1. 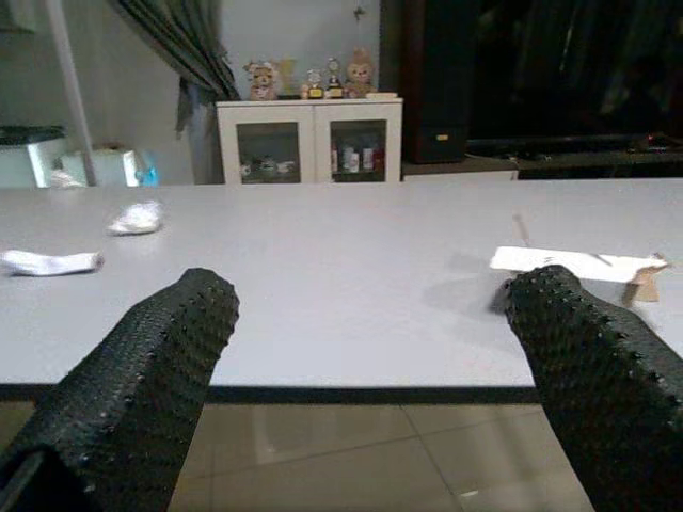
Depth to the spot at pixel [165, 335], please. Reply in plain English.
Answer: Looks like 0.070 m.
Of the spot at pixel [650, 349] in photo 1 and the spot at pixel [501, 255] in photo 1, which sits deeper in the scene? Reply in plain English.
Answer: It would be the spot at pixel [501, 255] in photo 1.
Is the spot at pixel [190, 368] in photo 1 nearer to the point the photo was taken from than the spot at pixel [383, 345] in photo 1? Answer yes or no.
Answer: Yes
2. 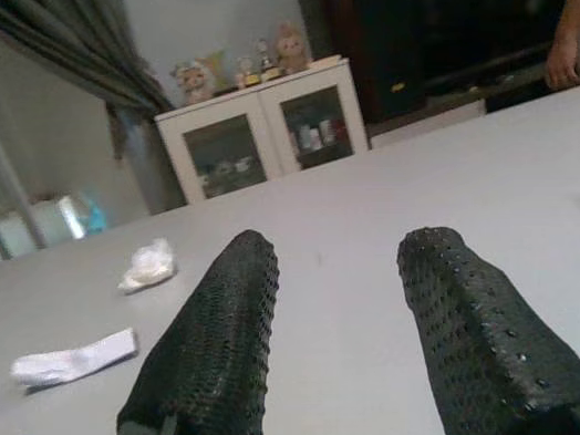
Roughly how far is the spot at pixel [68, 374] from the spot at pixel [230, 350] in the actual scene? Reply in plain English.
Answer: Just about 0.356 m.
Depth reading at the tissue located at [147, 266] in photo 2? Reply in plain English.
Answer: Roughly 0.501 m from the viewpoint.
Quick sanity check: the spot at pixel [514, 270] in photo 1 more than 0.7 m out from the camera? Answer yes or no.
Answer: No
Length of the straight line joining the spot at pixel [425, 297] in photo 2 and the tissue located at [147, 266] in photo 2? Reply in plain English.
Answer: Roughly 0.452 m.
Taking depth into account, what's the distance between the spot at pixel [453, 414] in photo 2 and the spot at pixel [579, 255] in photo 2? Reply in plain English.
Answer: approx 0.305 m
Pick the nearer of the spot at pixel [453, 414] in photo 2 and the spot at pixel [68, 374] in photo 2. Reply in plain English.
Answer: The spot at pixel [453, 414] in photo 2, it seems.
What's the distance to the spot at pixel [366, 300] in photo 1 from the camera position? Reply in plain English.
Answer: That's 0.397 m.
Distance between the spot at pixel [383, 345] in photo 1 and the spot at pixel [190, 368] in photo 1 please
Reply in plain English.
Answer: Roughly 0.264 m.
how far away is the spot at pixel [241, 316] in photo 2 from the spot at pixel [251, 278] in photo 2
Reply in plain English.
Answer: My estimate is 0.010 m.
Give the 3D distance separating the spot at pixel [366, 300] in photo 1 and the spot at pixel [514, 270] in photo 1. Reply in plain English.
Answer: About 0.131 m apart.
